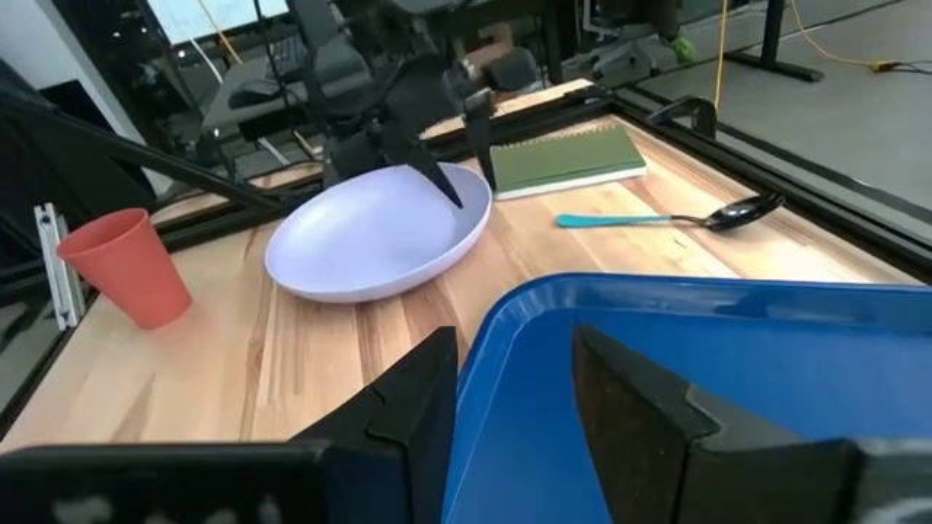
<question>how far sideways is the spoon from the tool tip</question>
<answer>Right: 22.8 cm.</answer>
<question>What forward distance along the tool axis separates the fingertips from the spoon?</question>
<answer>Approximately 31.4 cm.</answer>
